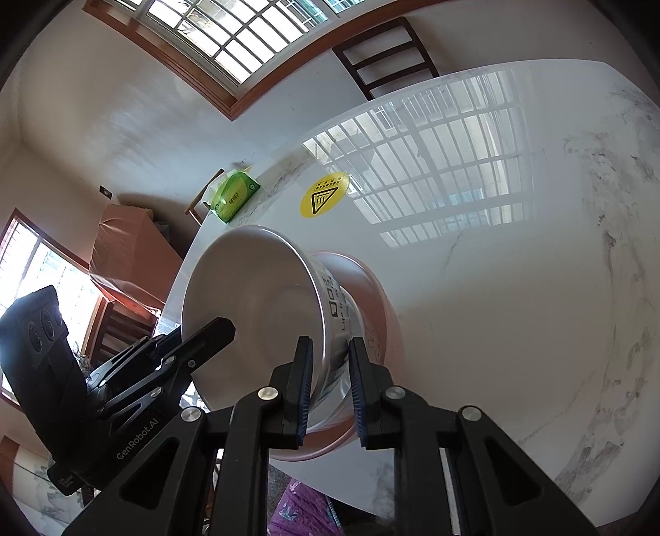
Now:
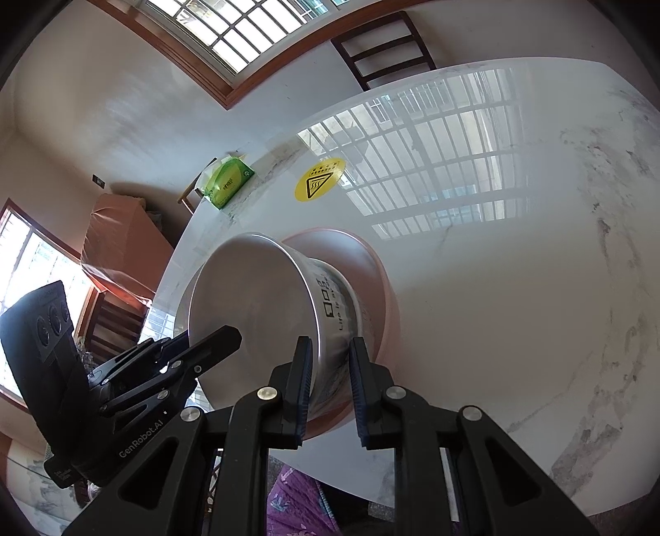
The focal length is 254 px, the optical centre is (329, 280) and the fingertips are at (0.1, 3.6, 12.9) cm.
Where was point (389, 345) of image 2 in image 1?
[391, 359]
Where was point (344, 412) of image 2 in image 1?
[351, 430]
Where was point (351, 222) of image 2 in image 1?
[358, 234]
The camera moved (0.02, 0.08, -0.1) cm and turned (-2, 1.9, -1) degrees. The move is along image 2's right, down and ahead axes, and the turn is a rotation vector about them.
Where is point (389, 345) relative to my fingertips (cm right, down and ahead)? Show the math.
Match in image 1: (391, 359)
Lens distortion: small
Corrected for the turn = (391, 359) rotated by (2, -1.9, 1) degrees = (380, 350)
Disparity in x = 380 − 389 = -9 px, too small to triangulate
Estimated depth ≈ 13.5 cm
Right of the camera ≈ 3.3 cm
Down from the camera ≈ 3.6 cm
From the fingertips = (right, down, depth) − fingertips = (3.3, 3.6, 13.5) − (0.1, 3.6, 12.9) = (3.2, 0.0, 0.6) cm
Between the fingers? maybe
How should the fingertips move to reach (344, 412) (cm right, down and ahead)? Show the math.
Match in image 1: (351, 430)
Lens distortion: too large to triangulate
Estimated depth ≈ 11.8 cm
Right of the camera ≈ 0.8 cm
Down from the camera ≈ 6.8 cm
From the fingertips = (right, down, depth) − fingertips = (0.8, 6.8, 11.8) − (0.1, 3.6, 12.9) = (0.7, 3.2, -1.1) cm
Between the fingers? no
